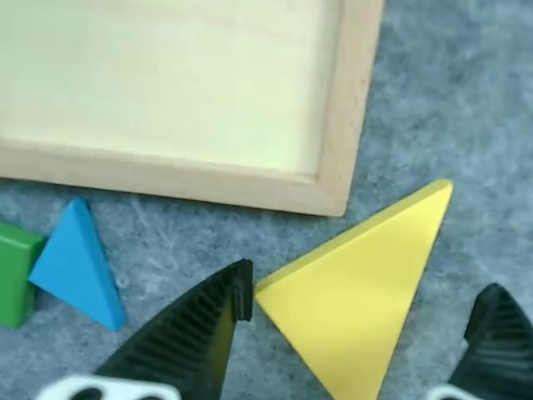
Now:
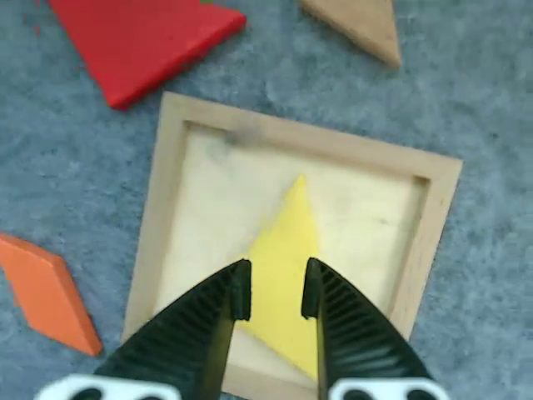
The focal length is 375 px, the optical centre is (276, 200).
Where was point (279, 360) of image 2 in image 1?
[190, 137]
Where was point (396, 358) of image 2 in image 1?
on the gripper
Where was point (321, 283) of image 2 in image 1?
on the gripper
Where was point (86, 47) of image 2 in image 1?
out of view
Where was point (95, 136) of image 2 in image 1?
out of view
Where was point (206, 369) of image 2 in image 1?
on the gripper
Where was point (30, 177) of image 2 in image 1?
out of view
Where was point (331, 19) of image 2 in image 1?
out of view
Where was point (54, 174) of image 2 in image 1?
out of view
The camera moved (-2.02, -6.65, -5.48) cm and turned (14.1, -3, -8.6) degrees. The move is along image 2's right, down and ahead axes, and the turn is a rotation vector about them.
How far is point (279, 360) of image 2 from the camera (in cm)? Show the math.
Match in image 1: (190, 137)
Lens distortion: small
With the camera's turn undone = (190, 137) rotated by (-14.1, 3, 8.6) degrees = (215, 219)
Parallax in y = 219 - 360 = -141 px
Pixels from centre = 219 - 200 = 19 px
Depth = (focal length × move down - pixels from centre × move ahead) / parallax = (375 × (-6.65) - 19 × (-5.48)) / (-141) = (-2493.75 - (-104.12)) / (-141) = -2389.63 / (-141) = 16.9 cm
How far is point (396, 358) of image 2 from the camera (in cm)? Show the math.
Match in image 1: it moves with the camera, so can't triangulate
Depth by eye ≈ 8.3 cm
